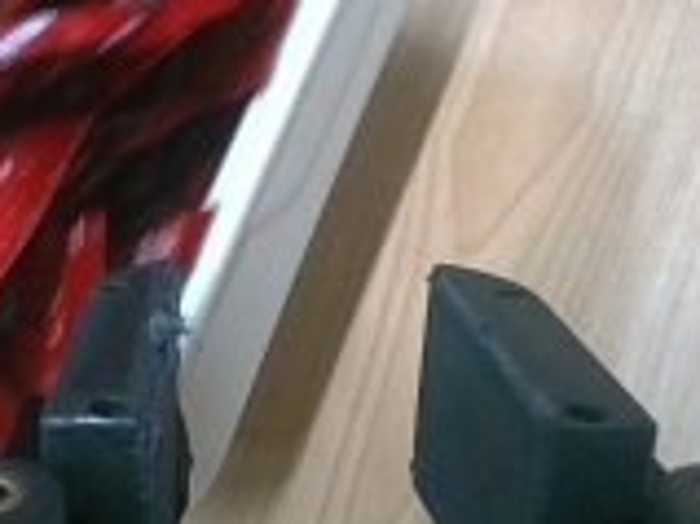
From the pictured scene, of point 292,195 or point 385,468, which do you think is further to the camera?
point 385,468

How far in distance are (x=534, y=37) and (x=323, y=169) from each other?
0.232 feet

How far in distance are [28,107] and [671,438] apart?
100 millimetres

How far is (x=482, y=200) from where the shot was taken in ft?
0.585

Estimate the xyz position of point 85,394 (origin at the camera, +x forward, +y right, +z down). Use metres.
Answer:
(0.076, -0.022, 0.011)

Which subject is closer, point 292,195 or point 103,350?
point 103,350

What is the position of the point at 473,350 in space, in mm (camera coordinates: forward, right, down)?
(93, 11, 8)

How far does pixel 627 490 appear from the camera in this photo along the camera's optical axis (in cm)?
7.6

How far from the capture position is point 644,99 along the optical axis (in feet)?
0.570

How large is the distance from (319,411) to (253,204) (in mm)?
63

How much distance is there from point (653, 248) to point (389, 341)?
0.045m

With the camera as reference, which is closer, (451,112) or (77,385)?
(77,385)

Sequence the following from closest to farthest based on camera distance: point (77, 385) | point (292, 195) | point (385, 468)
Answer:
point (77, 385) < point (292, 195) < point (385, 468)

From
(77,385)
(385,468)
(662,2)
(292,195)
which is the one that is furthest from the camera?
(662,2)

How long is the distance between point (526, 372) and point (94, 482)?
1.46 inches

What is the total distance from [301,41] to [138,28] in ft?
0.072

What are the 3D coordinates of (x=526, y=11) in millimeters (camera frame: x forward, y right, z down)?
(196, 33, -49)

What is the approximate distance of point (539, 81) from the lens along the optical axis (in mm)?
186

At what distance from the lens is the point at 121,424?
7.3 cm

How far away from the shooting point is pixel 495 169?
0.180m

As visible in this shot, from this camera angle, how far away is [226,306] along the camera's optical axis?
111 mm

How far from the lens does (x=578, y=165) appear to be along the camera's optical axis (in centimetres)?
17.3

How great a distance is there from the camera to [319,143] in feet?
0.450
